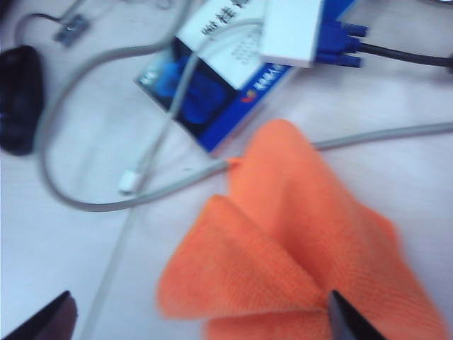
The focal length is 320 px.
Before approaching the white adapter located at (289, 32), the arm must first move 1.9 in right and 1.6 in up.
From the end effector fingertips to the blue-and-white booklet located at (212, 86) it is 7.9 in.
The along-axis distance from the fingertips to the white adapter located at (289, 32) works out to 7.9 in.
